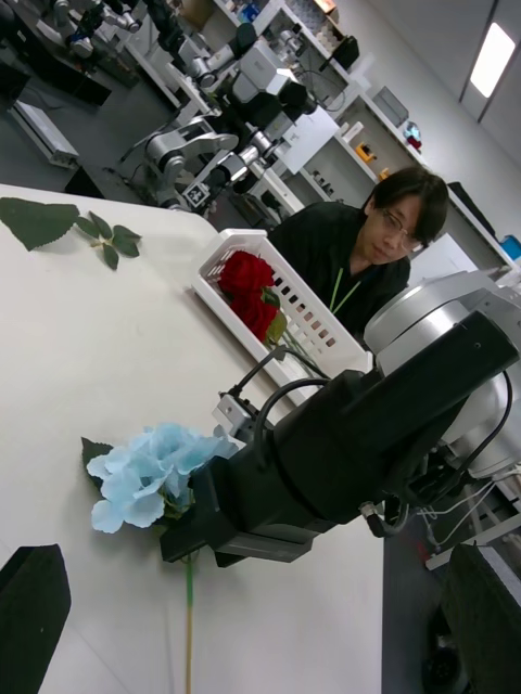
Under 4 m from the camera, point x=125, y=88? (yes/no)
no
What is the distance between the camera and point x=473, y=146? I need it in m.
4.79 m
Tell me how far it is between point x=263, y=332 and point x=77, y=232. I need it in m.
0.32 m
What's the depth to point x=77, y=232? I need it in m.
0.58 m
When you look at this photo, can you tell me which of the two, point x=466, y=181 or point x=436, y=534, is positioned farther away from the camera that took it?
point x=466, y=181
